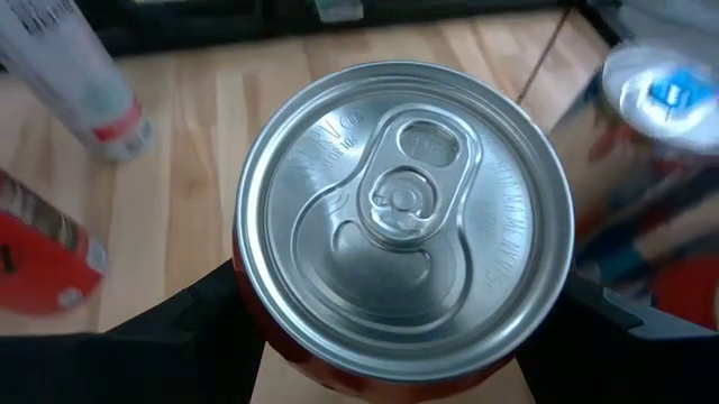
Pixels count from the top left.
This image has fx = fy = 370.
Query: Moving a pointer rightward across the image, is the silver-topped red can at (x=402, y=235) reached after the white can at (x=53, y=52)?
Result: yes
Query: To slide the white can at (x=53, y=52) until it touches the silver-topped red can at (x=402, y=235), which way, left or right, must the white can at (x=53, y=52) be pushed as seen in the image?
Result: right
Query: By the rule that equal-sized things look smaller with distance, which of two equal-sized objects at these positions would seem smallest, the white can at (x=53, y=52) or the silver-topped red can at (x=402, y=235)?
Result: the white can
